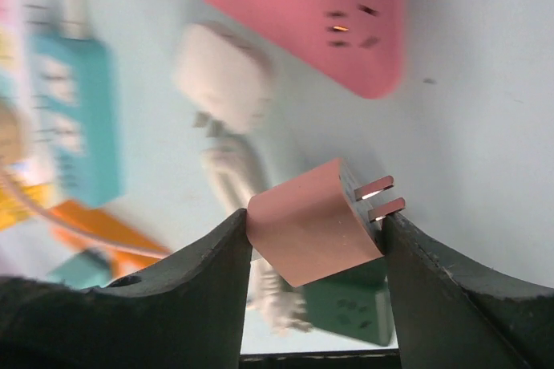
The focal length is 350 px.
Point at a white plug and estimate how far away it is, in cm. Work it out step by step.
Location: (224, 71)
Opposite edges: (182, 42), (266, 108)
Span in the image = √((266 − 182)² + (108 − 42)²) = 107 px
Physical span ≈ 6.9 cm
Depth = focal length × physical span / span in the image = 350 × 6.9 / 107 = 22.6 cm
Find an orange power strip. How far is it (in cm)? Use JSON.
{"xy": [94, 220], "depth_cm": 37.4}
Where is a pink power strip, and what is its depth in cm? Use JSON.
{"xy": [335, 23], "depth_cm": 15.7}
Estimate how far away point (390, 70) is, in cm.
16.0
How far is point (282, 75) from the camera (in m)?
0.218
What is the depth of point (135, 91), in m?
0.282
